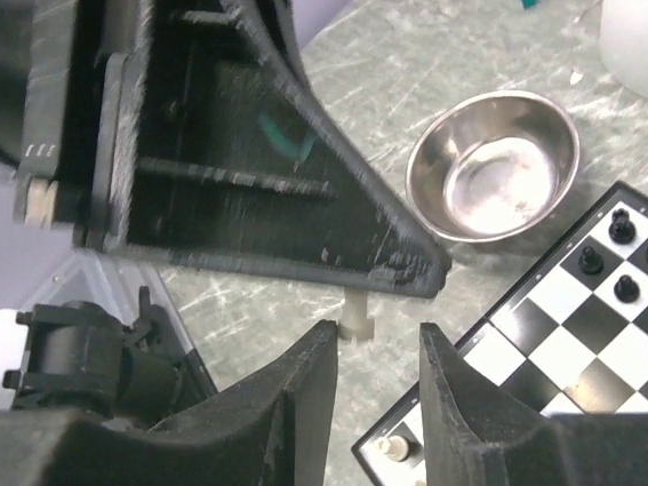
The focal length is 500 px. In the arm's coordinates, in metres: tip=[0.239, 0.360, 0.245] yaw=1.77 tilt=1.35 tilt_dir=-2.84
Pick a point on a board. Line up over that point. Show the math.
Board: pixel (573, 348)
Going straight down, the gripper lands at: (376, 333)
Offset right in the picture ≈ 0.036 m
Offset up in the picture ≈ 0.051 m, after correcting for the viewing angle (in raw pixels, the point is below the landing spot)
Picture right, in the arm's axes = (cos(yaw), sin(yaw)) = (cos(1.77), sin(1.77)) = (-0.198, 0.980)
Picture up, in the arm's axes = (-sin(yaw), cos(yaw)) = (-0.980, -0.198)
Move = offset right × picture right + offset up × picture up = 0.036 × (-0.198, 0.980) + 0.051 × (-0.980, -0.198) = (-0.057, 0.025) m
Goal = tip + move = (0.239, 0.360) + (-0.057, 0.025) = (0.182, 0.385) m
Length of the move = √((-0.057)² + 0.025²) = 0.062 m
Lined up already (within 0.02 m)? 0.062 ≥ 0.02, so no
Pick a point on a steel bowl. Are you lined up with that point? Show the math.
Steel bowl: pixel (492, 169)
Going straight down, the gripper lands at: (376, 333)
Offset right in the picture ≈ -0.008 m, after correcting for the viewing angle (in raw pixels, the point is right of the landing spot)
Offset up in the picture ≈ 0.219 m
Picture right, in the arm's axes = (cos(yaw), sin(yaw)) = (cos(1.77), sin(1.77)) = (-0.198, 0.980)
Picture up, in the arm's axes = (-sin(yaw), cos(yaw)) = (-0.980, -0.198)
Move = offset right × picture right + offset up × picture up = -0.008 × (-0.198, 0.980) + 0.219 × (-0.980, -0.198) = (-0.213, -0.051) m
Goal = tip + move = (0.239, 0.360) + (-0.213, -0.051) = (0.026, 0.309) m
Length of the move = √((-0.213)² + (-0.051)²) = 0.219 m
Lined up (within 0.02 m)? 0.219 ≥ 0.02, so no
